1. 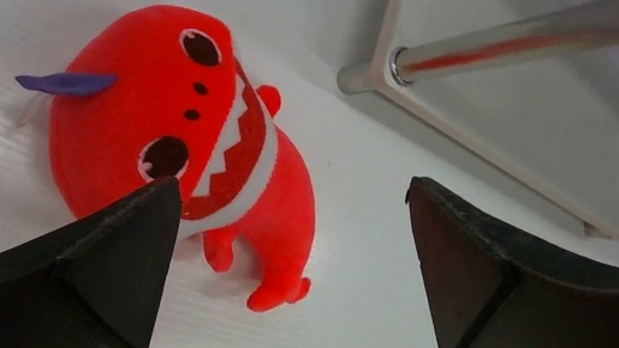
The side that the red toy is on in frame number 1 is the left.
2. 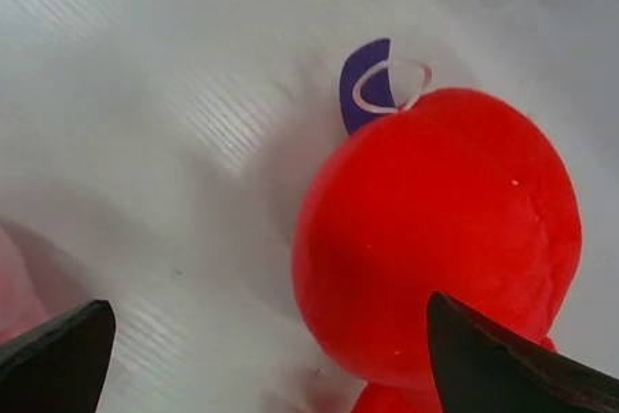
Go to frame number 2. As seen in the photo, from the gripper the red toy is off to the right.
